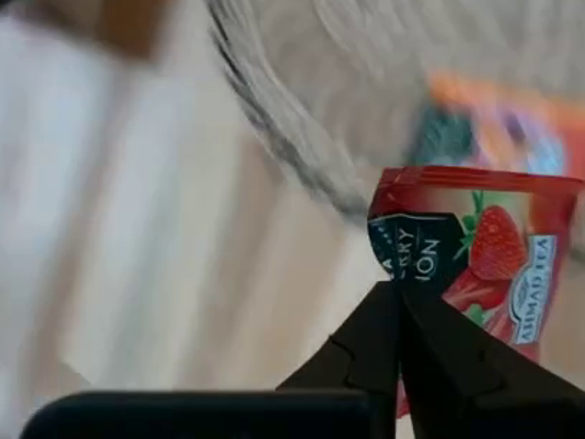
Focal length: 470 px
### Report the depth value at the spot at pixel <528, 71>.
18.9 cm.

### depth from camera for the spot at pixel <184, 17>
29.8 cm.

### How far off is the spot at pixel <304, 250> from whoever took this picture?
24.6 cm.

### What's the camera's distance to the spot at pixel <582, 299>?
17.4 cm.

